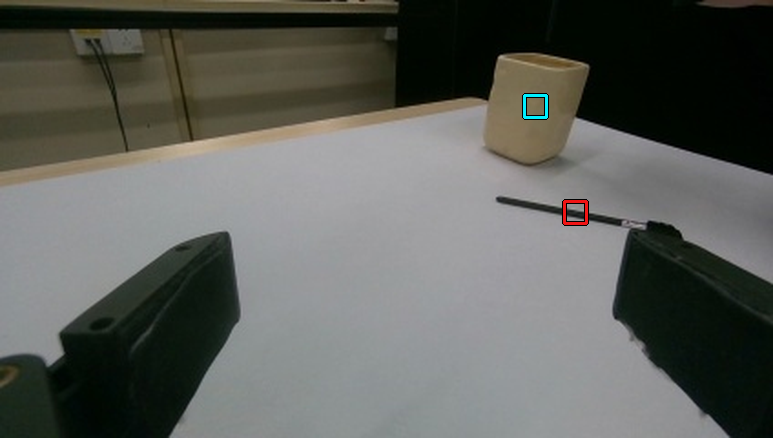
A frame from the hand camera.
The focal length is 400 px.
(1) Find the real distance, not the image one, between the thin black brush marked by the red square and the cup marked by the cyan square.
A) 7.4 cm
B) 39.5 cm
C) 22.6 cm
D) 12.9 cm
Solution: D)
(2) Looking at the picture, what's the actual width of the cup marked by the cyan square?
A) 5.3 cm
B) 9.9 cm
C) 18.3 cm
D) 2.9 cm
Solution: B)
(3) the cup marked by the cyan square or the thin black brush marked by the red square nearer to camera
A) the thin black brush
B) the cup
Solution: A)
